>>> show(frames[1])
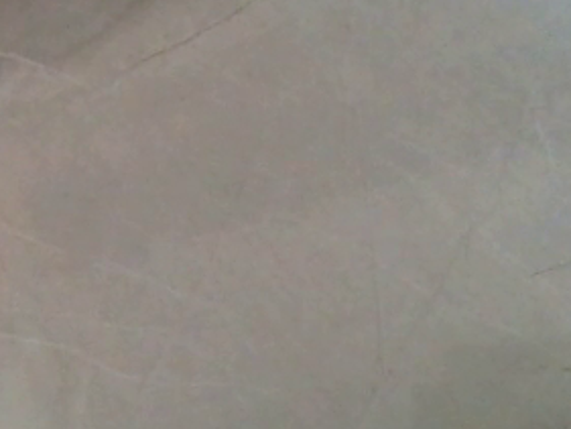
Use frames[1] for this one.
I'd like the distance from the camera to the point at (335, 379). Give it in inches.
I'd estimate 5.4 inches.
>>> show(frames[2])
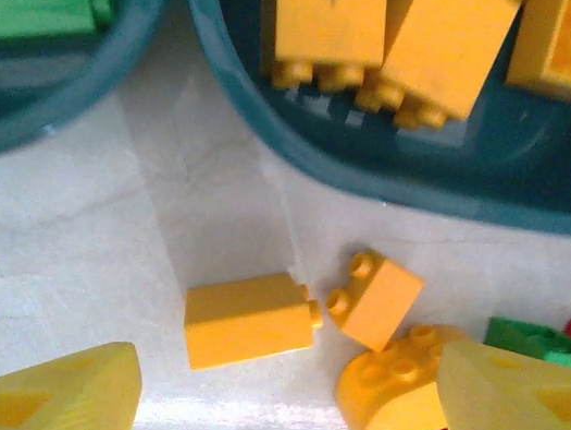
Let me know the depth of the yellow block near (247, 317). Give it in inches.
Somewhere near 5.1 inches.
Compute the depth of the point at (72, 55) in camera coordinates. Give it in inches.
It's roughly 5.2 inches from the lens.
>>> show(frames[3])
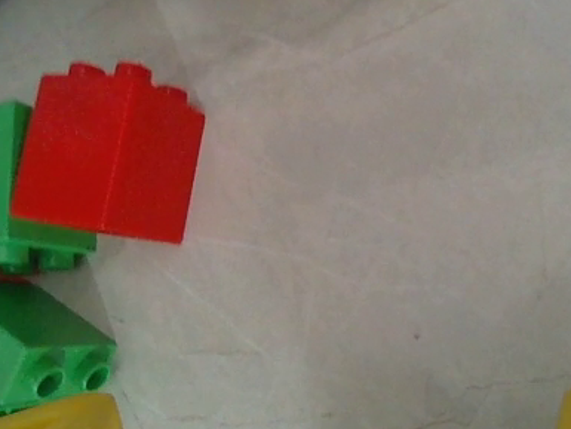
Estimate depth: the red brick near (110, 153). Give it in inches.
About 5.6 inches from the camera.
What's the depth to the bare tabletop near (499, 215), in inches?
Around 5.1 inches.
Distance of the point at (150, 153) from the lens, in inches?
Maybe 5.9 inches.
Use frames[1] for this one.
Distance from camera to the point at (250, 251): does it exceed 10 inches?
No
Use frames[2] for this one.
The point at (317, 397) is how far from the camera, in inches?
6.9 inches, roughly.
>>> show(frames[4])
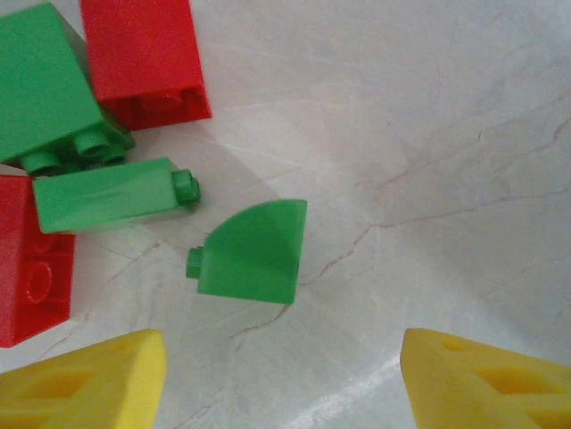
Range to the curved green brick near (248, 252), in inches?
Close to 4.2 inches.
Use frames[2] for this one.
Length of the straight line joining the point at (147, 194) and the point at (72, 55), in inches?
Best guess: 2.0 inches.
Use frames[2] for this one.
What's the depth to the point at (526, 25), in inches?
The camera is 5.9 inches from the point at (526, 25).
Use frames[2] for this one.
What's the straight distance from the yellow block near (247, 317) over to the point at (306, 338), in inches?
The distance is about 0.8 inches.
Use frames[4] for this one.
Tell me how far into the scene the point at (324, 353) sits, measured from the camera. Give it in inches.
5.3 inches or so.
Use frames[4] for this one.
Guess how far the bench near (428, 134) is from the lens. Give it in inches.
Estimated at 5.6 inches.
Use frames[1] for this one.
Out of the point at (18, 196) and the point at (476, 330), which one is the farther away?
It's the point at (18, 196).
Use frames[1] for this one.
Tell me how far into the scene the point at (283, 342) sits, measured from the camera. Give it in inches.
Approximately 5.5 inches.
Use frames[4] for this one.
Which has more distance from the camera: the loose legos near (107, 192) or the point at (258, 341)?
The point at (258, 341) is further.
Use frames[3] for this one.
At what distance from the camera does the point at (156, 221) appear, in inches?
Roughly 6.1 inches.
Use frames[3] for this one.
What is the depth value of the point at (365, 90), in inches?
It's 5.9 inches away.
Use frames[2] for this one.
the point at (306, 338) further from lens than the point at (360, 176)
Yes
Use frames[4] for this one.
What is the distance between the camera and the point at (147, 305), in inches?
About 5.1 inches from the camera.
